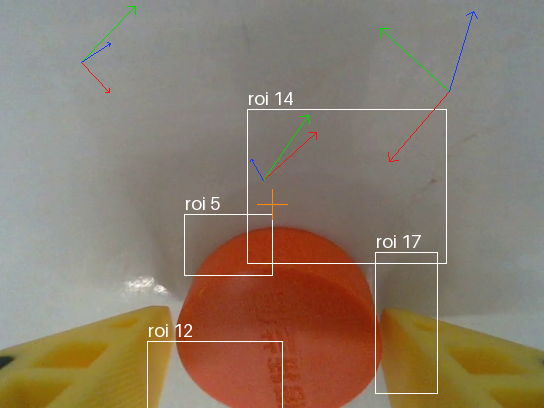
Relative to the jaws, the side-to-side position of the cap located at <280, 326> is 1 mm to the right.
